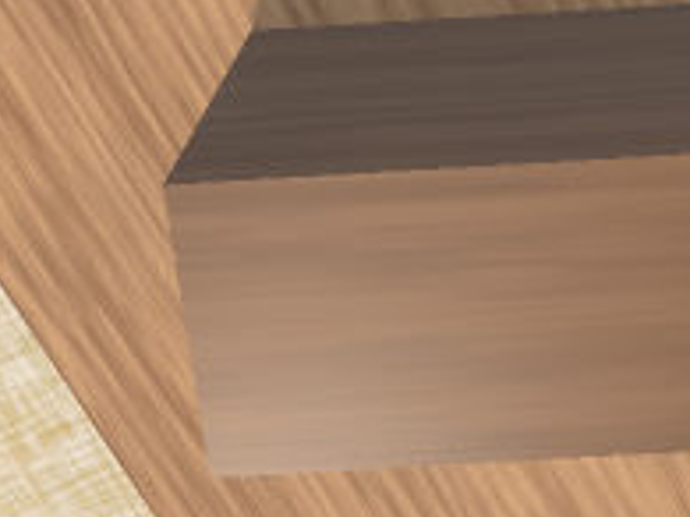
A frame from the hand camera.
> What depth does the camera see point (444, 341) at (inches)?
~7.4 inches
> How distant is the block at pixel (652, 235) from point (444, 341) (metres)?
~0.029 metres
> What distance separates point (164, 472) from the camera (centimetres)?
~27.4 centimetres
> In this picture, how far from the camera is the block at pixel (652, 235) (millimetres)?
~177 millimetres
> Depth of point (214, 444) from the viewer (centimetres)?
~19.7 centimetres
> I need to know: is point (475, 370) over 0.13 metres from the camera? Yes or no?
yes
